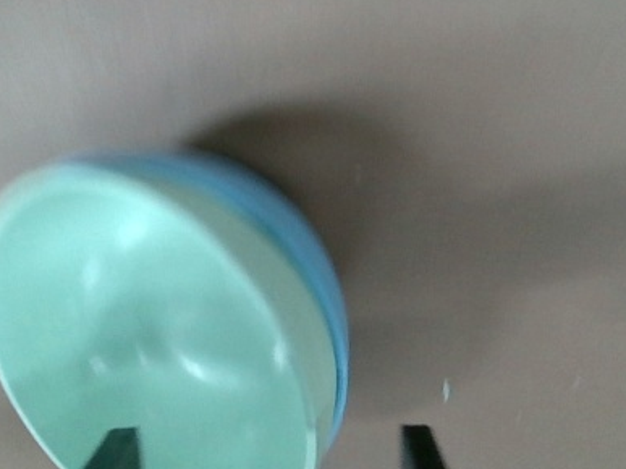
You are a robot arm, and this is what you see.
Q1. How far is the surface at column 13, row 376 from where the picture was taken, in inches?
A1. The surface at column 13, row 376 sits about 8.4 in away.

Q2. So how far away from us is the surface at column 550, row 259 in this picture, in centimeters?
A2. That's 22.0 cm.

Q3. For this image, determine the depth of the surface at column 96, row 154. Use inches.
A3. 9.9 in from the camera.

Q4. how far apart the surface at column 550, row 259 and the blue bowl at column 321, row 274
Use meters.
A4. They're about 0.083 m apart.

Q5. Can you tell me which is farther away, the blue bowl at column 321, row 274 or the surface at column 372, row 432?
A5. The surface at column 372, row 432 is the farther one.

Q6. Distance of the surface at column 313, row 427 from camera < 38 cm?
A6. Yes

